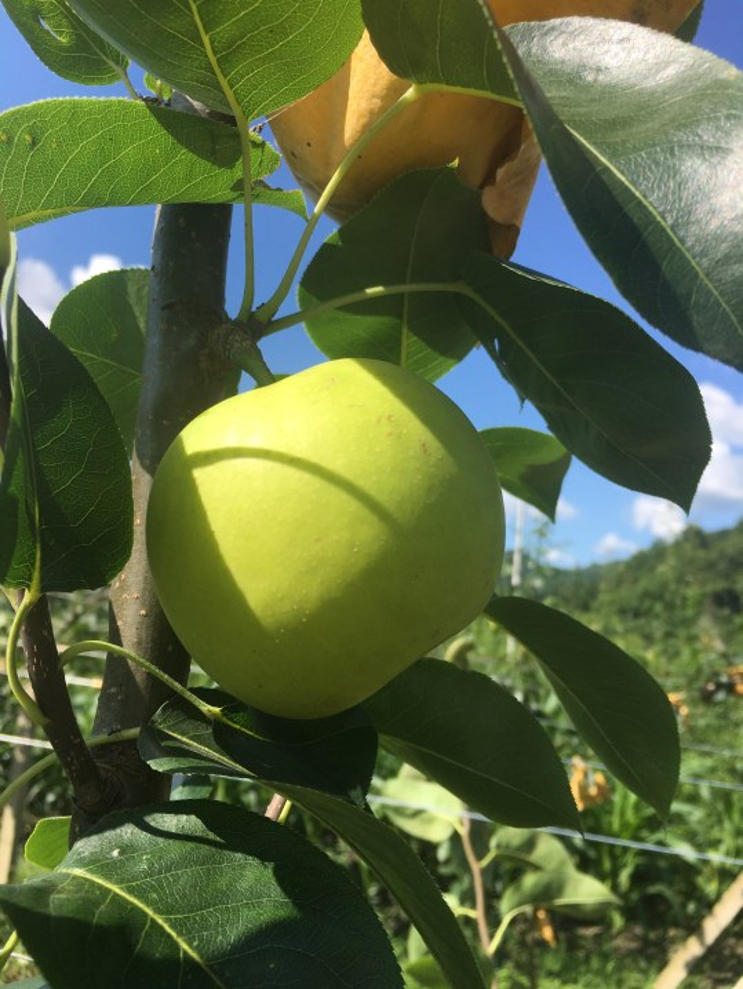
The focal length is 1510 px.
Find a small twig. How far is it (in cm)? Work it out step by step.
Location: (62, 714)
Opposite edges: (29, 612), (95, 816)
Size in the image = sqrt((95 - 29)^2 + (816 - 612)^2) = 214 px
True size: about 4.7 cm
Distance from the camera = focal length * true size / size in the image = 1510 * 4.7 / 214 = 33.2 cm
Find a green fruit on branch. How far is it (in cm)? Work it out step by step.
Location: (324, 533)
Opposite edges: (184, 643), (467, 420)
Size in the image = sqrt((467 - 184)^2 + (643 - 420)^2) = 360 px
True size: about 7.9 cm
Distance from the camera = focal length * true size / size in the image = 1510 * 7.9 / 360 = 33.1 cm
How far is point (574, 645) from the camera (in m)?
0.44
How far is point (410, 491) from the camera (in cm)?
32.7
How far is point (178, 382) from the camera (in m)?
0.39
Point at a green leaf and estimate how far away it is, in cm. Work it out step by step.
Location: (592, 378)
Opposite edges: (467, 262), (699, 477)
Size in the image = sqrt((699 - 467)^2 + (477 - 262)^2) = 316 px
True size: about 8.1 cm
Distance from the camera = focal length * true size / size in the image = 1510 * 8.1 / 316 = 38.7 cm
